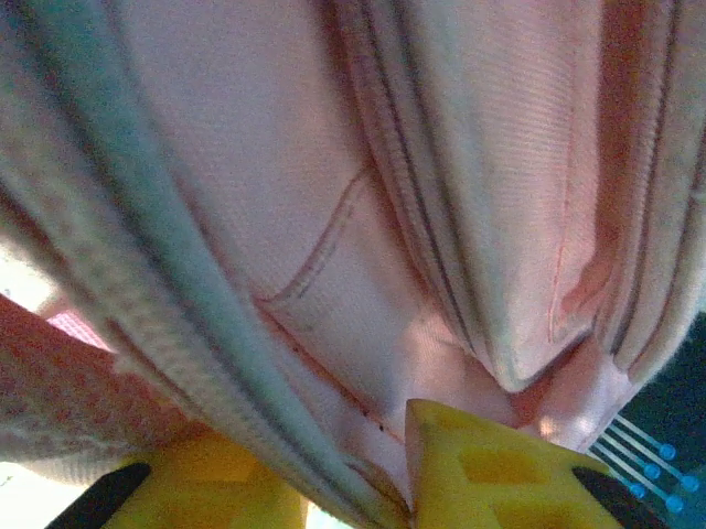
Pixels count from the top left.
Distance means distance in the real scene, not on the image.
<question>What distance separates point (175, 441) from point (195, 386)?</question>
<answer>Looks like 24 mm.</answer>
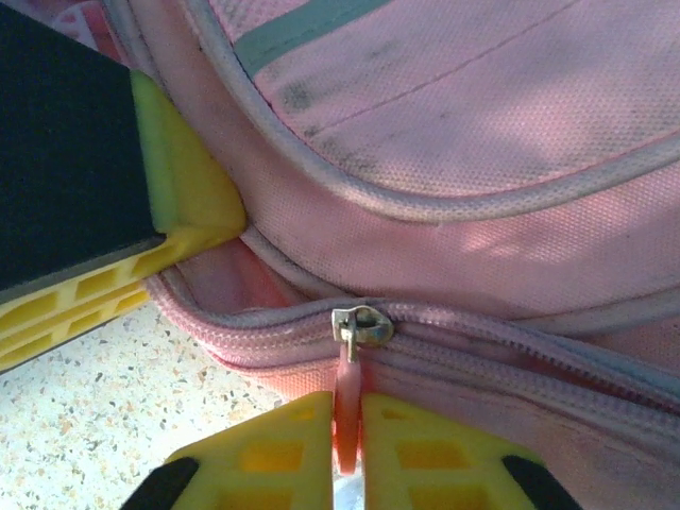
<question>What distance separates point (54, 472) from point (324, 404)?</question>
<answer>Looks like 154 mm.</answer>
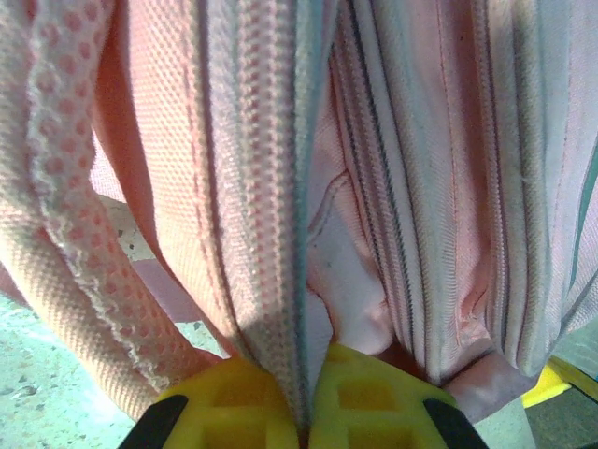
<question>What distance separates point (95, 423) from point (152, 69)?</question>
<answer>Looks like 170 mm.</answer>
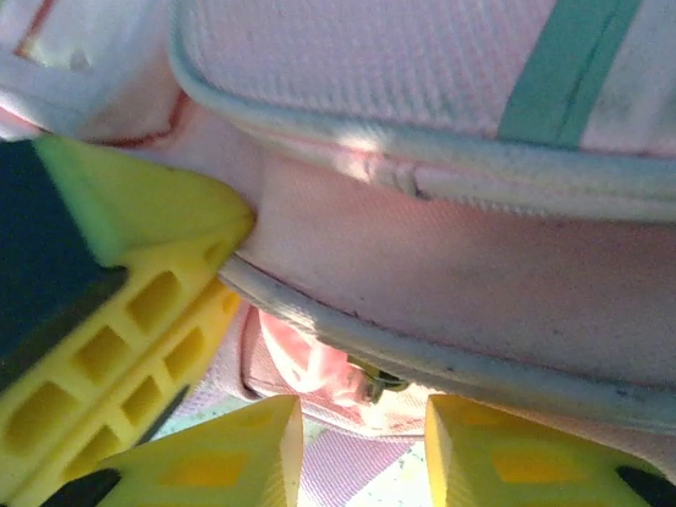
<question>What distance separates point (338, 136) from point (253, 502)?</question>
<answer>Looks like 54 mm.</answer>
